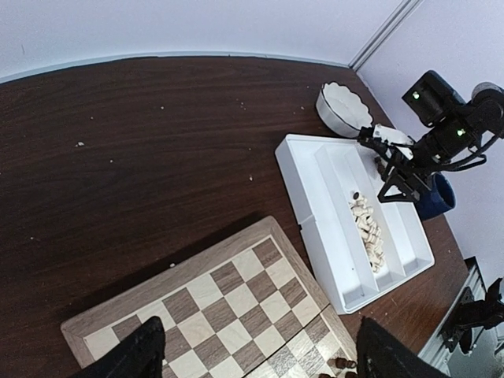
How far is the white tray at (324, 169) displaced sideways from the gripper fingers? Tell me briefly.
Roughly 10.9 cm to the right.
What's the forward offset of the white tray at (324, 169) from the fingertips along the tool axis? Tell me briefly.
I'd say 36.2 cm.
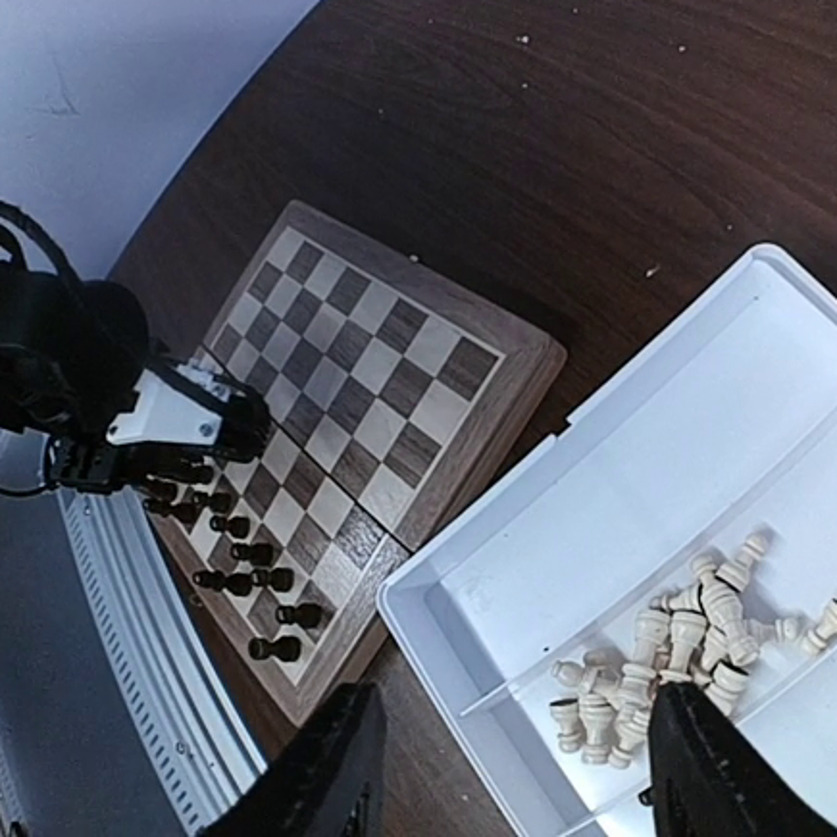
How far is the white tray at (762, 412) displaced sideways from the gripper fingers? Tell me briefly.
Roughly 12.5 cm to the right.
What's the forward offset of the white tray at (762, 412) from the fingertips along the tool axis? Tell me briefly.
I'd say 21.2 cm.
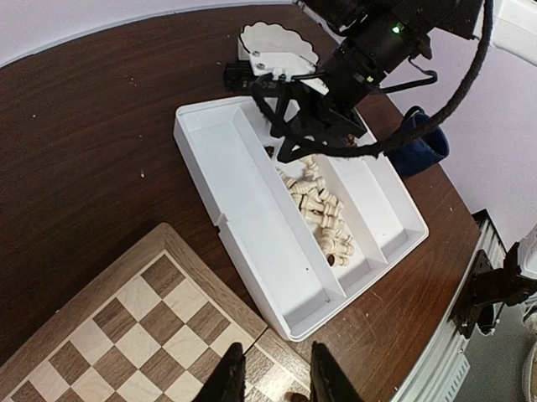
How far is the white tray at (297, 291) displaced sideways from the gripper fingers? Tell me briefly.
Roughly 2.1 cm to the right.
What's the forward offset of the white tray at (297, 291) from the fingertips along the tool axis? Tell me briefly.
I'd say 17.7 cm.
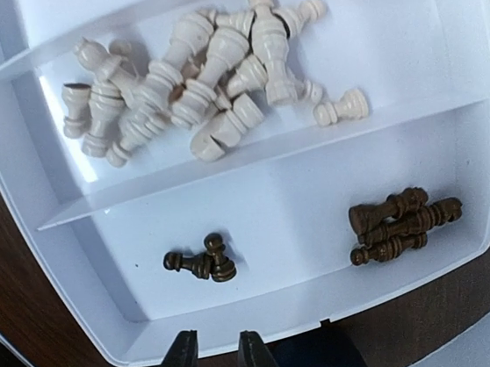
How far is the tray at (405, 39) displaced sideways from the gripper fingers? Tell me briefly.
Roughly 10.8 cm to the right.
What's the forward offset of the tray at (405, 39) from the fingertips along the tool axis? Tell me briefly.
I'd say 9.3 cm.
